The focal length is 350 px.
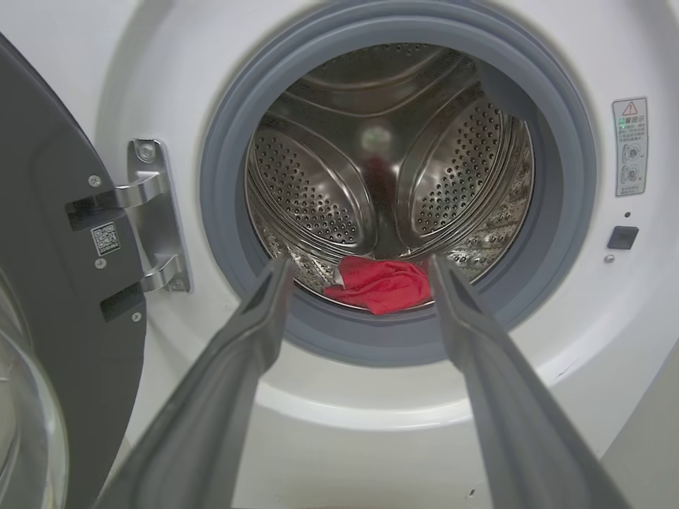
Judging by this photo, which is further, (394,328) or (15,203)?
(394,328)

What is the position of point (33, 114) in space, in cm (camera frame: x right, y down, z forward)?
(-17.3, -8.0, 20.2)

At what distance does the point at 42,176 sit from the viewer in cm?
21.3

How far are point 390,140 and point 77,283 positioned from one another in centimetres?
53.8

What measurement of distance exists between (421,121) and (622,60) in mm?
419

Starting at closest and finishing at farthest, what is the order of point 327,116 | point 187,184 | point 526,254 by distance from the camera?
point 187,184 < point 526,254 < point 327,116

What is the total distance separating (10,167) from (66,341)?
0.118m

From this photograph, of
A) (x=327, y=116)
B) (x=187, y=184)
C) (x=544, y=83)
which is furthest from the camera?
(x=327, y=116)

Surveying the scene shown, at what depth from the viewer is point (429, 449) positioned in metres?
0.431

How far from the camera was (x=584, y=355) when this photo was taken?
1.131ft

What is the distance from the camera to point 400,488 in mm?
480

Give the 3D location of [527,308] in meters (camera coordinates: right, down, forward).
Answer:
(0.191, 0.056, 0.341)

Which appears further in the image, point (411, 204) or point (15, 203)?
point (411, 204)

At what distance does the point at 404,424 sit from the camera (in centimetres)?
41.2

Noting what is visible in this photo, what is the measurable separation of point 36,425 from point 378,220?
0.619 m

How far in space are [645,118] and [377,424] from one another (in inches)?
15.88

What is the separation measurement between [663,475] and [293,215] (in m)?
0.837

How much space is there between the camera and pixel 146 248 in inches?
12.89

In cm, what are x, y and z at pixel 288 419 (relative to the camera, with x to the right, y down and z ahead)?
(-5.9, 19.2, 41.3)

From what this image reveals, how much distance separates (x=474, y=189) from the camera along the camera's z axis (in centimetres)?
68.8

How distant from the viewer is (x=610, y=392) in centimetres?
36.7

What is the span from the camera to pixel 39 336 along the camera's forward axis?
0.232 metres

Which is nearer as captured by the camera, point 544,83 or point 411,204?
point 544,83
